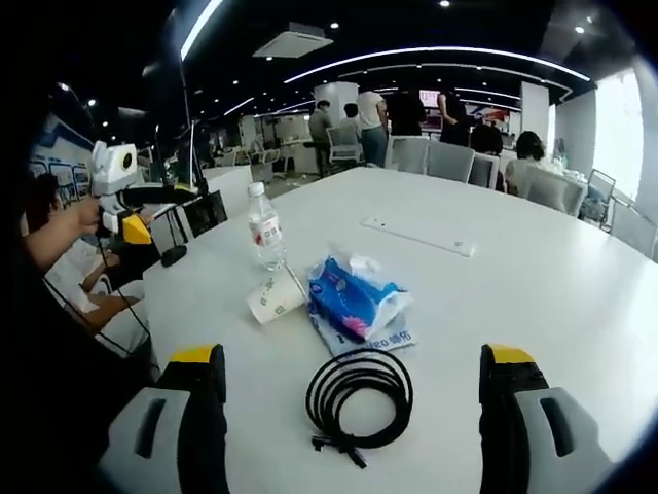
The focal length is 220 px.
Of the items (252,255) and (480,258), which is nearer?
(480,258)

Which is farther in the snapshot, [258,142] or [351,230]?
[258,142]

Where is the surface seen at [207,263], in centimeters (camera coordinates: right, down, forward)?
(-36.3, 3.2, 48.4)

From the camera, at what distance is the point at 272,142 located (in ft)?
14.75

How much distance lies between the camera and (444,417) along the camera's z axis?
0.18 metres

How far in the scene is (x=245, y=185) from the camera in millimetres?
1936

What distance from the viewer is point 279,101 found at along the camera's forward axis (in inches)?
178.94

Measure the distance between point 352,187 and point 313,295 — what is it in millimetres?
655

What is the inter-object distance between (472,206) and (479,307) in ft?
1.59

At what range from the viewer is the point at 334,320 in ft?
1.01

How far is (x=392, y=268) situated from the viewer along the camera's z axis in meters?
0.42

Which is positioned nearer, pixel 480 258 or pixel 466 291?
pixel 466 291

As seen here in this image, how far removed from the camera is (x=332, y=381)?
0.24m

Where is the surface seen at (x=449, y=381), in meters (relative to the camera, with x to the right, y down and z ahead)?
(0.131, 0.164, 0.218)

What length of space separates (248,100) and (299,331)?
5.98 m

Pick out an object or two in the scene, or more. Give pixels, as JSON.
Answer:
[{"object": "water bottle", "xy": [265, 226]}]

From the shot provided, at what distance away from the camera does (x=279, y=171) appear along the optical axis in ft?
14.05

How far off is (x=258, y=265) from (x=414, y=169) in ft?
3.74
